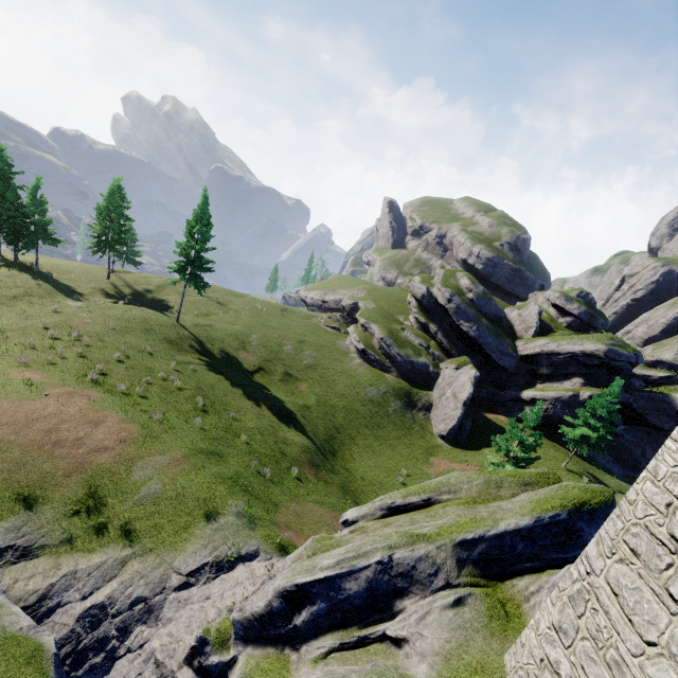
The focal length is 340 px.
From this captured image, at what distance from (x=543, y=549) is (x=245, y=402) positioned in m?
27.1

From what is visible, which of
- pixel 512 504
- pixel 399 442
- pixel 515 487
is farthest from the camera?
pixel 399 442

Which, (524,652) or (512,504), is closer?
(524,652)

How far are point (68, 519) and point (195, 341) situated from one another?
25.3 m

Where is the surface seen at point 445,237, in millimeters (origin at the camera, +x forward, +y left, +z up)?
(72875, -22887, 21749)

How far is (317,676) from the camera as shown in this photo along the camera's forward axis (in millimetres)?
8266

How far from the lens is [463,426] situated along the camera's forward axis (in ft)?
130

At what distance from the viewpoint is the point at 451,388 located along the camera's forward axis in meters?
41.8

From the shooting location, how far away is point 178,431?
68.9ft

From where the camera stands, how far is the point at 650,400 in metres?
38.0

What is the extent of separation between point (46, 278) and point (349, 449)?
1499 inches

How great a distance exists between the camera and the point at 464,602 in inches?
311

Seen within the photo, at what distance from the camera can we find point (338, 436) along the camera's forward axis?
35312mm

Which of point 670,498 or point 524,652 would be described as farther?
point 524,652

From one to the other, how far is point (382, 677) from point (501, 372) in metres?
45.4

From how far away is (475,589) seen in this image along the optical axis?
26.2ft

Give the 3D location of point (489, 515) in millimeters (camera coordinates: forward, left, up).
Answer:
(9062, -4036, -4715)

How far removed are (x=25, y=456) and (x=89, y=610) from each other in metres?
7.94

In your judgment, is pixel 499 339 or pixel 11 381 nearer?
pixel 11 381

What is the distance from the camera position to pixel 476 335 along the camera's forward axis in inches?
1735

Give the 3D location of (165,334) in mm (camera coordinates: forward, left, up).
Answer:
(36031, 18410, 507)

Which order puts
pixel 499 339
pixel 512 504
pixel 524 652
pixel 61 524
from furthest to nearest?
1. pixel 499 339
2. pixel 61 524
3. pixel 512 504
4. pixel 524 652

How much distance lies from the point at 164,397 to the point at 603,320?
54.0 meters
